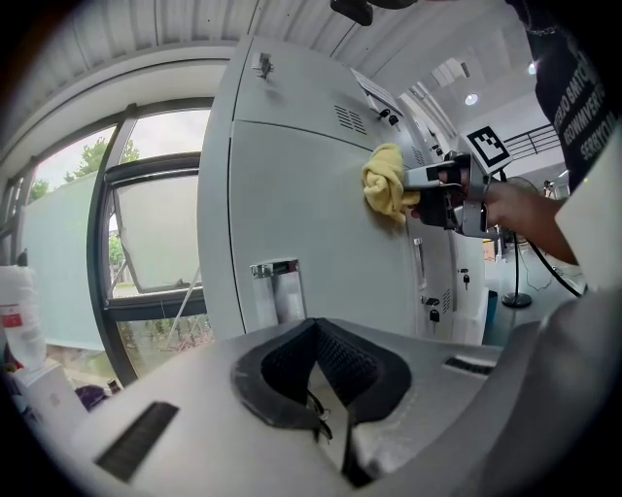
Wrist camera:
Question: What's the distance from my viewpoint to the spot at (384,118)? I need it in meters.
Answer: Roughly 0.301 meters from the viewpoint.

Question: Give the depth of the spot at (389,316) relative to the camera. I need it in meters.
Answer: The spot at (389,316) sits about 0.204 meters away.

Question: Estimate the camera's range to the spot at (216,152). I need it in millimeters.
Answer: 124 millimeters from the camera.

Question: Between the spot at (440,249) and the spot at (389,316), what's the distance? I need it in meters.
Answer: That's roughly 0.287 meters.

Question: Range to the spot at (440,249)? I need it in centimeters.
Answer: Its depth is about 33.1 centimeters.

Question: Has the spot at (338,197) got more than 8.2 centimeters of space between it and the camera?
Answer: Yes

